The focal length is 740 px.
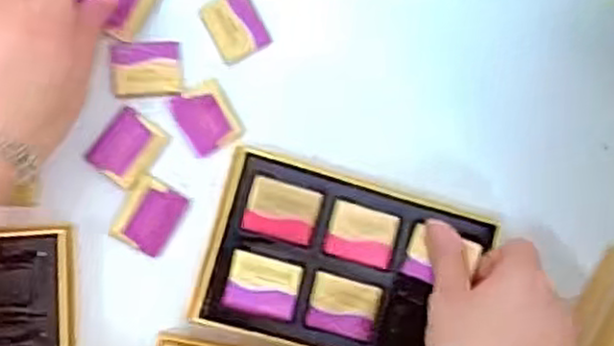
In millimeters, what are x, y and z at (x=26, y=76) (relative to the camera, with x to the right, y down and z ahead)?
(-137, -47, 358)

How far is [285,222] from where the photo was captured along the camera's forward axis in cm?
42.3

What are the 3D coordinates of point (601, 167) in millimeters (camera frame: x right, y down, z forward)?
(197, -4, 496)

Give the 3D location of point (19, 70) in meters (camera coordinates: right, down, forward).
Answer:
(-0.140, -0.050, 0.357)

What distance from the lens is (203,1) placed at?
45.3 centimetres

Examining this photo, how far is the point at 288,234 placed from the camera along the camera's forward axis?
423mm

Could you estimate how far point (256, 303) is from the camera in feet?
1.366

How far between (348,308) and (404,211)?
0.217 feet

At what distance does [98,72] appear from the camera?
0.436 meters

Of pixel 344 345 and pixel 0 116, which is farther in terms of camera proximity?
pixel 344 345

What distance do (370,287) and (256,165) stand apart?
3.83 inches

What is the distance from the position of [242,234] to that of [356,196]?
0.230 ft

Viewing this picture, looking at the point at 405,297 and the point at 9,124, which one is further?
the point at 405,297

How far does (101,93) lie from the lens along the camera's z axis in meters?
0.435

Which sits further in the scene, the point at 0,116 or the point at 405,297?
the point at 405,297

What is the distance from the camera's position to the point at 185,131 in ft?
1.452

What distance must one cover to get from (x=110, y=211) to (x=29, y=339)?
0.268ft

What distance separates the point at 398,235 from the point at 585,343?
0.444 ft

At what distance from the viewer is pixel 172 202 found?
1.438 ft

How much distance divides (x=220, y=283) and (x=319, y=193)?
7.5 centimetres

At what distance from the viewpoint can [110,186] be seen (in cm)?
43.0
